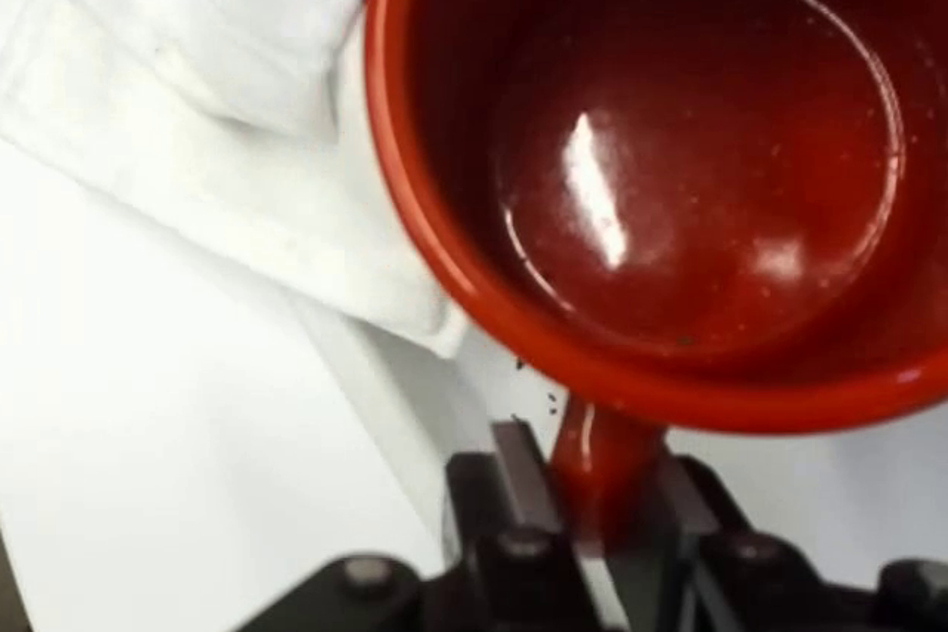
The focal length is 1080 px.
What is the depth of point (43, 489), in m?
0.330
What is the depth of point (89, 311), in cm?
31.7
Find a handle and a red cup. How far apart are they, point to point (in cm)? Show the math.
Handle: at (608, 449), depth ~ 15.3 cm
Red cup: at (791, 82), depth ~ 16.2 cm
Offset in the image plane ~ 6.2 cm
Depth offset = 16.2 - 15.3 = 0.9 cm
Total distance = sqrt(offset in the image plane**2 + depth offset**2) = sqrt(6.2**2 + 0.9**2) = 6.3 cm
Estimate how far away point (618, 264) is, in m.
0.167
